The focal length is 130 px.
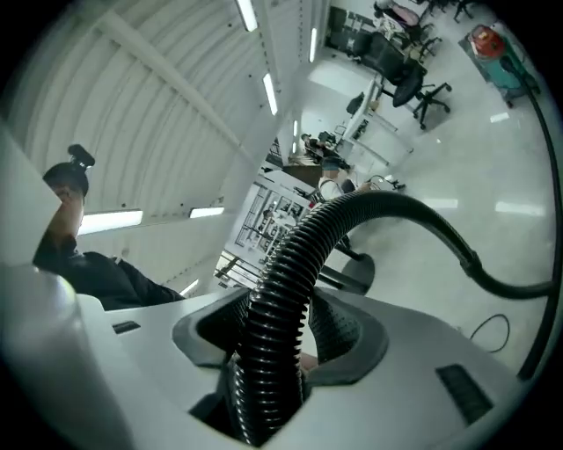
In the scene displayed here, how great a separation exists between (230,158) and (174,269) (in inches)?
127.82

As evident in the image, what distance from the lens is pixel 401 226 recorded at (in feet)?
3.161

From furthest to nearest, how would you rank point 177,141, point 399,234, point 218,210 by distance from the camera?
point 218,210 > point 177,141 > point 399,234

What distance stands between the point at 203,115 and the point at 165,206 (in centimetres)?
170.3

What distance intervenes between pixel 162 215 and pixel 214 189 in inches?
56.84

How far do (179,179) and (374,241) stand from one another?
3.044 metres

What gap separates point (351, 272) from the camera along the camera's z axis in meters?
1.379

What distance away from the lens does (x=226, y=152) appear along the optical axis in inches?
109.59

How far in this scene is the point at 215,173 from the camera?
2820 mm

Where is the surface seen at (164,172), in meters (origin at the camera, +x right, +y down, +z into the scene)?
(-1.775, -0.783, 1.607)

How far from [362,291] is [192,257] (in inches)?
164.74

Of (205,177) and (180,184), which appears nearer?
(180,184)

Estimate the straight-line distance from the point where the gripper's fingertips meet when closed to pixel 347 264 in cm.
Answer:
174.7

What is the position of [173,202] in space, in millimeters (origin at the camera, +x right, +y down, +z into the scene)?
(-1947, -382, 2079)

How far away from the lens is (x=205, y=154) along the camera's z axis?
2235 mm

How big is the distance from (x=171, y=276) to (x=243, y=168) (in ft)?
12.252

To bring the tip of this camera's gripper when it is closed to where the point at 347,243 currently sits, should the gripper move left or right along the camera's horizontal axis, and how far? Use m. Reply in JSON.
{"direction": "right", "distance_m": 0.989}

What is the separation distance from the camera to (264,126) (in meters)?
3.567

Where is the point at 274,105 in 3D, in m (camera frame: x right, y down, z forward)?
(-0.096, -2.942, 2.691)

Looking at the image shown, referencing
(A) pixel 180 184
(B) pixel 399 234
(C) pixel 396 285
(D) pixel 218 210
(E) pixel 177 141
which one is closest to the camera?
(C) pixel 396 285

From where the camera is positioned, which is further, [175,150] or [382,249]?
[175,150]

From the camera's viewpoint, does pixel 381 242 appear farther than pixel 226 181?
No

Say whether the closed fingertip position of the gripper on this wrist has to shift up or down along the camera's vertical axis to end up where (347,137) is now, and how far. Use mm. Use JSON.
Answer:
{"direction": "up", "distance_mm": 1259}

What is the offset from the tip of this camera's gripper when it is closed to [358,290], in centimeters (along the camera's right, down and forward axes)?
(75.2, 57.8, 95.0)

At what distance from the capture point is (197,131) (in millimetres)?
1764

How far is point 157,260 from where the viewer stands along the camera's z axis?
2.173 metres

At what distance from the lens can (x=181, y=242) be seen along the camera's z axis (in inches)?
109.15
